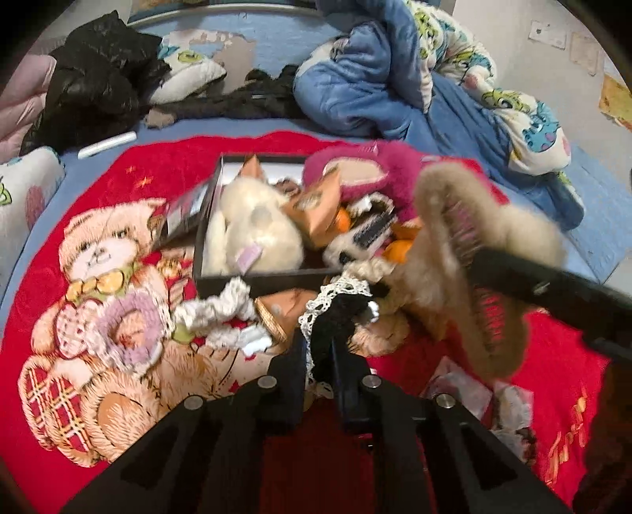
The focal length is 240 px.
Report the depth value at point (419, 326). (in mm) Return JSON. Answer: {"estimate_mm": 190}
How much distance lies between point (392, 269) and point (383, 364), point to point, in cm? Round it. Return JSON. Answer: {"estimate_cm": 7}
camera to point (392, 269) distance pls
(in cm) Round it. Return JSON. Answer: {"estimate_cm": 14}
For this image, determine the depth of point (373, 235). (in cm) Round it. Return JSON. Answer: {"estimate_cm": 21}
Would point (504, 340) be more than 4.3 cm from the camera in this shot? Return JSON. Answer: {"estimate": true}
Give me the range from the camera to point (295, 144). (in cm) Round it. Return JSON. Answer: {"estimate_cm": 40}
